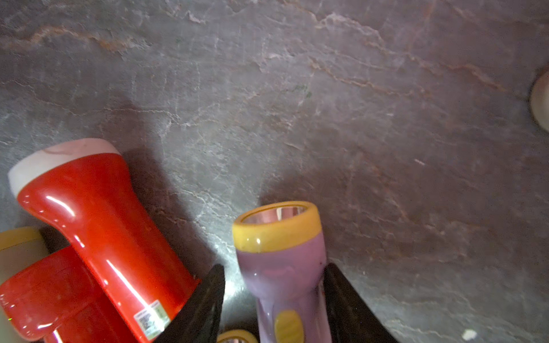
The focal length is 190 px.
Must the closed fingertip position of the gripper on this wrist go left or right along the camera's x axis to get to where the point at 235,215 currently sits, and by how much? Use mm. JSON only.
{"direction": "left", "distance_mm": 24}

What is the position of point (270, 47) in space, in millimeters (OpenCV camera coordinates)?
(-1, -75, 128)

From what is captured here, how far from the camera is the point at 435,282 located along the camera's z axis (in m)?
0.115

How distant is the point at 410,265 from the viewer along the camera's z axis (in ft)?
0.381

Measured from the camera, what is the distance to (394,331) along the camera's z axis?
4.60 inches

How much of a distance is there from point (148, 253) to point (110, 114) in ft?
0.327

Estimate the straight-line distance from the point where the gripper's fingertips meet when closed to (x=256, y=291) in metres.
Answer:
0.012

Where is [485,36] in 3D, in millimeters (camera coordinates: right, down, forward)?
(126, -72, 113)

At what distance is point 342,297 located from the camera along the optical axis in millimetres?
75

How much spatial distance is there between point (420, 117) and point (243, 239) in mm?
122

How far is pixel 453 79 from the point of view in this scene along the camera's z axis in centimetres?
11.5

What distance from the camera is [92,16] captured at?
0.143m

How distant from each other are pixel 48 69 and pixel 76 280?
0.487 ft

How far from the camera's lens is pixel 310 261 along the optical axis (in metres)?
0.084

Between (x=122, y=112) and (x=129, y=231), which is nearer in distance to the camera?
(x=129, y=231)

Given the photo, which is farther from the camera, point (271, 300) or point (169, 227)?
point (169, 227)

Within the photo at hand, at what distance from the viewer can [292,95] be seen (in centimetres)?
12.5

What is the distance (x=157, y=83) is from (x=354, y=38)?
0.135 metres

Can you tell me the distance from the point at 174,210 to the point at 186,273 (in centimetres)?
3.9

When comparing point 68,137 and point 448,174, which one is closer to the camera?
point 448,174

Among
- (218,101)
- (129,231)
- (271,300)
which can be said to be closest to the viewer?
(271,300)

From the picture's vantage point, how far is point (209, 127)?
0.131 m

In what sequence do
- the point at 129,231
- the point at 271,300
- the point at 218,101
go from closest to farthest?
the point at 271,300 → the point at 129,231 → the point at 218,101

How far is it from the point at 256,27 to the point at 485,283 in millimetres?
202

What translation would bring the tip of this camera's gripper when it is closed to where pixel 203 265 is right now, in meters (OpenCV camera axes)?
(-0.046, 0.011, 0.035)

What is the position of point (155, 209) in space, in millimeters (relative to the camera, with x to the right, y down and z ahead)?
(-81, 27, 135)

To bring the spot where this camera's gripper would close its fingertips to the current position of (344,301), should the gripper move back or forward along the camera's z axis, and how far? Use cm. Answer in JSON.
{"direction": "back", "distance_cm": 2.2}
